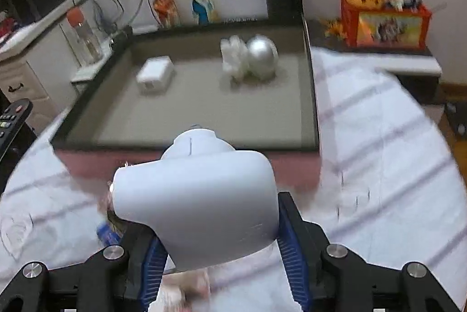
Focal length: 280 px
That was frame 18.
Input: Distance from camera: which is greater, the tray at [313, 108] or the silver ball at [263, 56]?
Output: The silver ball.
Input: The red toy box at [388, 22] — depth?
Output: 0.799 metres.
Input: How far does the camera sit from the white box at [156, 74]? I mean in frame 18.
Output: 0.373 metres.
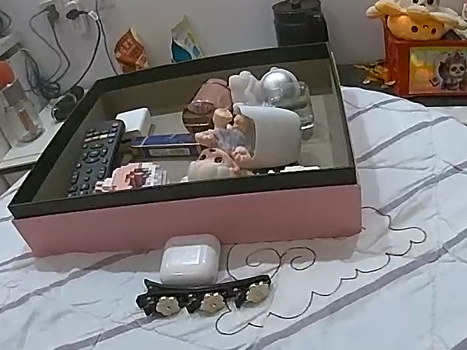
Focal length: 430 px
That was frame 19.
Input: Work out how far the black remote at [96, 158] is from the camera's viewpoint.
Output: 0.398 metres.
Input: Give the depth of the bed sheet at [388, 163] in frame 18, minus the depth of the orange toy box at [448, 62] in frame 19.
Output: -0.664 metres.
